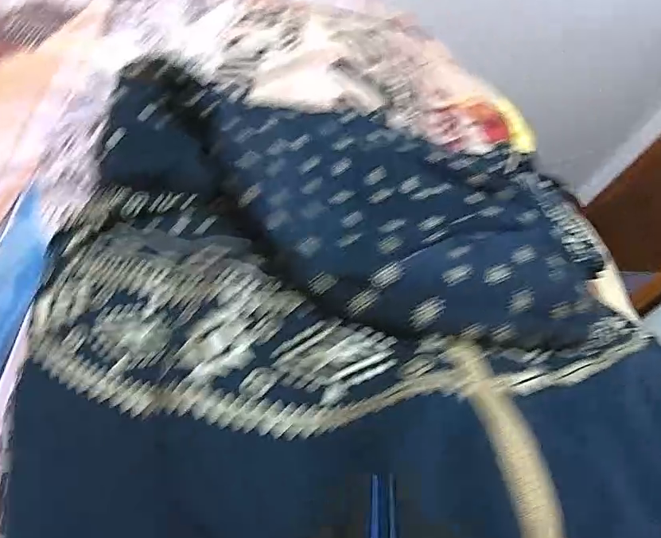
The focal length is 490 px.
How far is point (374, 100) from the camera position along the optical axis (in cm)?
49.1

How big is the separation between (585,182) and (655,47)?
855mm

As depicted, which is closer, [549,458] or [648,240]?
[549,458]

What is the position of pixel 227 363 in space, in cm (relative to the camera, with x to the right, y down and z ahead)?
(-4.7, 4.1, 21.5)

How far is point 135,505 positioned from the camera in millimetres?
170

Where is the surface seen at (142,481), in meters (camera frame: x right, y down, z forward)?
(-0.080, 0.084, 0.178)

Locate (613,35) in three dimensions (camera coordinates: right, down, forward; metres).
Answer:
(1.125, -1.052, 1.644)

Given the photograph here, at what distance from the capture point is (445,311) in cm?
21.3

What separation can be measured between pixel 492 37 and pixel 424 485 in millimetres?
1894

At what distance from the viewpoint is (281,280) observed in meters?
0.247

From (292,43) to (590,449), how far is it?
0.457 metres

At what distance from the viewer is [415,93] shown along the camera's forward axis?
0.523 meters

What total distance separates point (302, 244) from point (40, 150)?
0.739 feet

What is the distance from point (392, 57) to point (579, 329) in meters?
0.431

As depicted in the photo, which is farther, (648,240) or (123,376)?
(648,240)

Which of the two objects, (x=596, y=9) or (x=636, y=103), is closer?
(x=596, y=9)

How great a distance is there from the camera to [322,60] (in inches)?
18.87

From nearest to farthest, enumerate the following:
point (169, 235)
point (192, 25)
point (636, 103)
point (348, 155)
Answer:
point (169, 235) < point (348, 155) < point (192, 25) < point (636, 103)

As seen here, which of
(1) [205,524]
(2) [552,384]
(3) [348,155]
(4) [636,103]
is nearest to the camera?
(1) [205,524]

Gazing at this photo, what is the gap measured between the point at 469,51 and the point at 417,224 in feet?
5.566

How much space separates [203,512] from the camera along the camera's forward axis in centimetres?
16.7

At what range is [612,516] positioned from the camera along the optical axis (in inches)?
6.12

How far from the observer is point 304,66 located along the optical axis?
1.538 feet
